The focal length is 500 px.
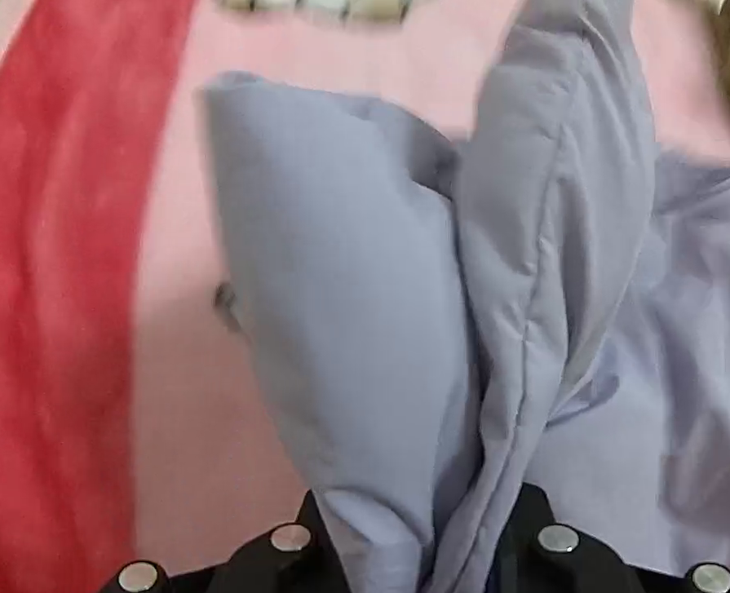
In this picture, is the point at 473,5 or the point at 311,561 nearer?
the point at 311,561

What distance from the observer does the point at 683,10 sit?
484 millimetres

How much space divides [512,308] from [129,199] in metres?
0.209

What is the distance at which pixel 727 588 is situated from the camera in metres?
0.053

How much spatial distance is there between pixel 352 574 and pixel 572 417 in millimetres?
159

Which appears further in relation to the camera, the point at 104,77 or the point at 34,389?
the point at 104,77

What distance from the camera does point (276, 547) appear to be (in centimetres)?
7.5

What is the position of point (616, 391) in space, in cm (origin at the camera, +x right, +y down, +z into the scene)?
(11.4, 4.3, 20.8)

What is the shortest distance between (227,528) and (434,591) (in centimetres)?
14.4

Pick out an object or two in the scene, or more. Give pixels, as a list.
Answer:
- puffy lilac padded jacket (554, 232)

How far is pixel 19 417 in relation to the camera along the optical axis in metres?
0.179

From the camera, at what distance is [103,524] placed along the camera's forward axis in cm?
17.8

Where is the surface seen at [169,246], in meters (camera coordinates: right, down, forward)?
(-0.093, -0.024, 0.226)

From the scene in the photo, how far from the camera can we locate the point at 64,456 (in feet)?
0.597

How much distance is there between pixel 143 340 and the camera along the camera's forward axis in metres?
0.209

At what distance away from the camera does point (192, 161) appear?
24.2 cm

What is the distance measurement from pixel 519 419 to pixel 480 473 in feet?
0.037

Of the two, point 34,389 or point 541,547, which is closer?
point 541,547
